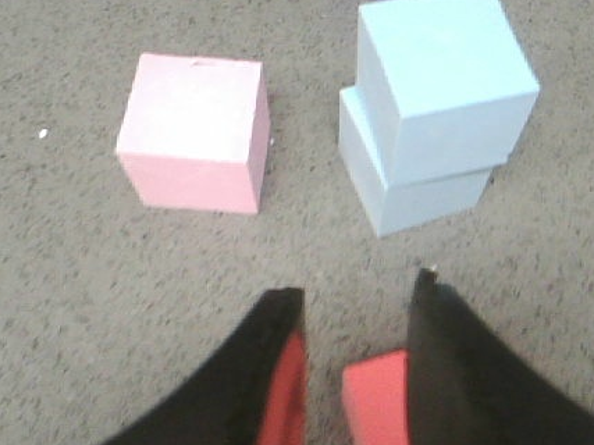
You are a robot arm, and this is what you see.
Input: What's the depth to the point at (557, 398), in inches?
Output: Maybe 3.1 inches.
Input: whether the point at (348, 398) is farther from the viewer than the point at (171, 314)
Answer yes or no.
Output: No
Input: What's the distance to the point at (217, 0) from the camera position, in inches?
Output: 17.4 inches from the camera.
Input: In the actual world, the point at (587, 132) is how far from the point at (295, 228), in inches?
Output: My estimate is 7.1 inches.
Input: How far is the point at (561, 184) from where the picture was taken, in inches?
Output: It's roughly 14.7 inches from the lens.
